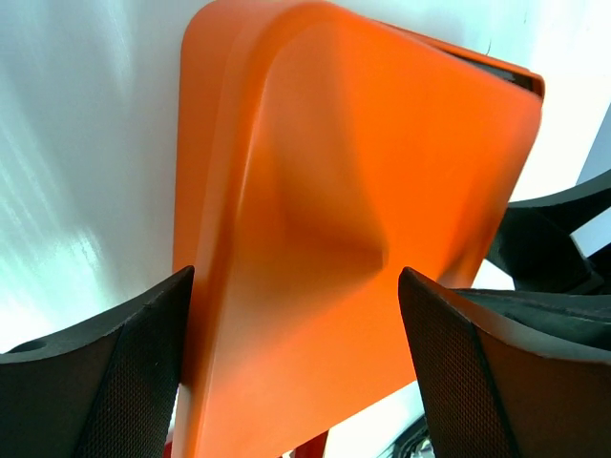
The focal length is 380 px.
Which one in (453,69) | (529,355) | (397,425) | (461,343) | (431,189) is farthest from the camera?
(397,425)

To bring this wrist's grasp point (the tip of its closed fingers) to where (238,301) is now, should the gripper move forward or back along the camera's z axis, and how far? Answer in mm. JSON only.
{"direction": "back", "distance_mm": 40}

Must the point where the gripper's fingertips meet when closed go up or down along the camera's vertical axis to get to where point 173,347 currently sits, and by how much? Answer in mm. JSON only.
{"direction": "down", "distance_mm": 19}

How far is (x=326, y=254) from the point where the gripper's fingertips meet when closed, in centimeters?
3.1

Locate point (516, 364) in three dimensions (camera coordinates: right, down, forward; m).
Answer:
(0.040, 0.025, 0.071)

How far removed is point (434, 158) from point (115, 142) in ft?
0.389

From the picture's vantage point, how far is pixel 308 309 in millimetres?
129

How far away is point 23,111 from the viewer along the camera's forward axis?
11.8 centimetres

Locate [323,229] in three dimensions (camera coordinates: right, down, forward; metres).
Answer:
(0.005, 0.000, 0.116)

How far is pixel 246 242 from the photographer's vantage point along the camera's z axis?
102 mm

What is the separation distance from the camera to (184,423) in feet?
0.411

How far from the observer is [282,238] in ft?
0.355

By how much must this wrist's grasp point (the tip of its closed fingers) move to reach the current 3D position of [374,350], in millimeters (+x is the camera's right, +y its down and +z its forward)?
(35, 37, 22)

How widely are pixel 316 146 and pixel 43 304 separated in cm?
13.0

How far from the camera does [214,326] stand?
10.9 centimetres

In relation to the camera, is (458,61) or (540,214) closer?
(458,61)

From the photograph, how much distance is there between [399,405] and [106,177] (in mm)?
452

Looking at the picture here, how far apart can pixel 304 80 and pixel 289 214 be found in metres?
0.035

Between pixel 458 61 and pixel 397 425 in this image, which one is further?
pixel 397 425

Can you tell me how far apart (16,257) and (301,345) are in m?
0.109

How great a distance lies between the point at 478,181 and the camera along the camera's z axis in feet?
0.544

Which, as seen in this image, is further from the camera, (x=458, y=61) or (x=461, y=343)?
(x=458, y=61)

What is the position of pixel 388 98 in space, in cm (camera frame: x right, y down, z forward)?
(2.4, -3.9, 11.0)

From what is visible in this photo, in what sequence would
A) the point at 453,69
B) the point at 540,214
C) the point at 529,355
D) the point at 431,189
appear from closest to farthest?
the point at 529,355 < the point at 453,69 < the point at 431,189 < the point at 540,214

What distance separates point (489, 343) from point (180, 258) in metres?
0.125

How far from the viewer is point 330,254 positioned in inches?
4.84

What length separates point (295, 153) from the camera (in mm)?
98
